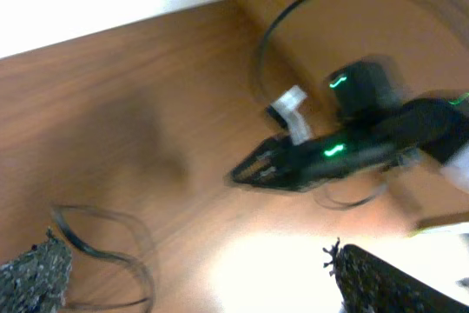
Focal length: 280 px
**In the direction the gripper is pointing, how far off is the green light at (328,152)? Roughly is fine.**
Around 23 cm

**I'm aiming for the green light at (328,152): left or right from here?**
Right

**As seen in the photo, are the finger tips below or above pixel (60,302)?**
Above

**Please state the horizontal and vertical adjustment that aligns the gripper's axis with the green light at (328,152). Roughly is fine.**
14 cm to the right and 7 cm down

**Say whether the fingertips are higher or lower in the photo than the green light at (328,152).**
Lower

